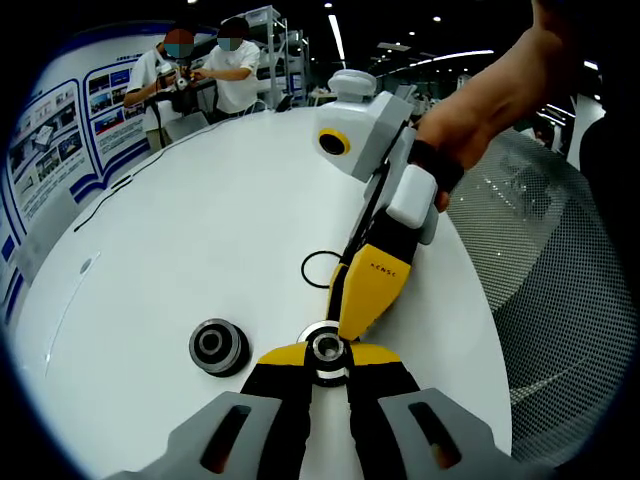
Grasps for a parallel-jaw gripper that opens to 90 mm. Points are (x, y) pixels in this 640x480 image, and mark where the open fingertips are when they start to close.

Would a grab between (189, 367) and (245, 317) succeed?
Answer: Yes

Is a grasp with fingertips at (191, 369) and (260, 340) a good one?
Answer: Yes

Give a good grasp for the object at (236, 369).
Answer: [[198, 382], [247, 318]]

